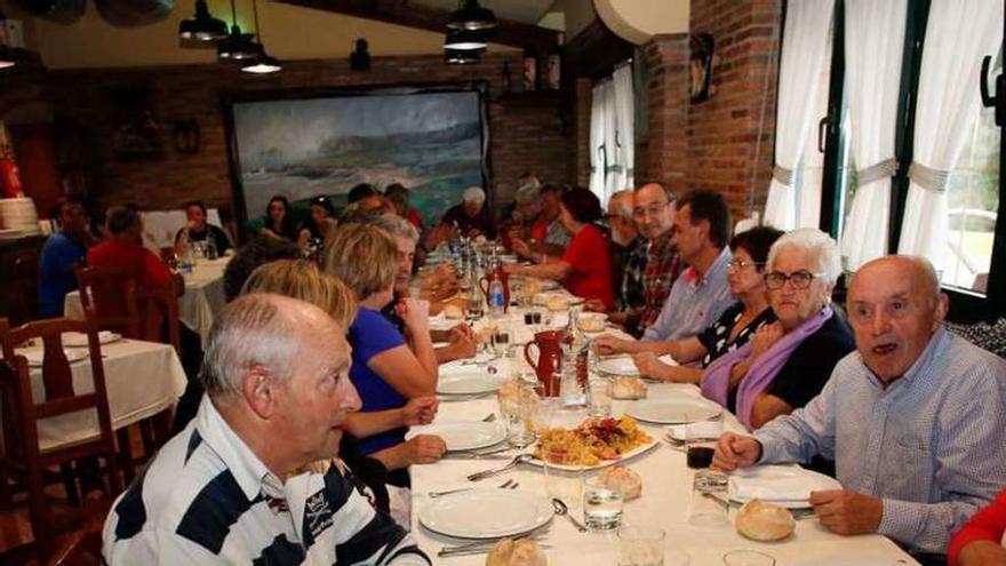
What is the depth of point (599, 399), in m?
2.082
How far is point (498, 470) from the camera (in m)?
1.759
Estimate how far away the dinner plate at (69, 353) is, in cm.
340.2
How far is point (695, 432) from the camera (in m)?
1.893
